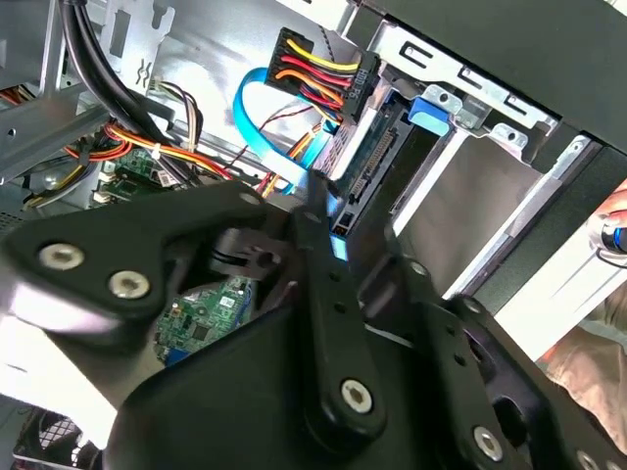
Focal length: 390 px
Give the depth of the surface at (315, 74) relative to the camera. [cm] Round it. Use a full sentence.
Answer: The surface at (315, 74) sits 15 cm from the camera.
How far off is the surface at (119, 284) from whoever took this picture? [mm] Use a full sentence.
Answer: The surface at (119, 284) sits 66 mm from the camera.
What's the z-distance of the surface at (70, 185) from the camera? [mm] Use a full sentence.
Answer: Measured from the camera, the surface at (70, 185) is 312 mm away.
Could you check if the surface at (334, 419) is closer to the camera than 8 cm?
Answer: Yep.
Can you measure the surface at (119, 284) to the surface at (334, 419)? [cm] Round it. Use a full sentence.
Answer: In the real scene, the surface at (119, 284) and the surface at (334, 419) are separated by 4 cm, point to point.
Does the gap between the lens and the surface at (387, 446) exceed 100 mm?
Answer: Nope.
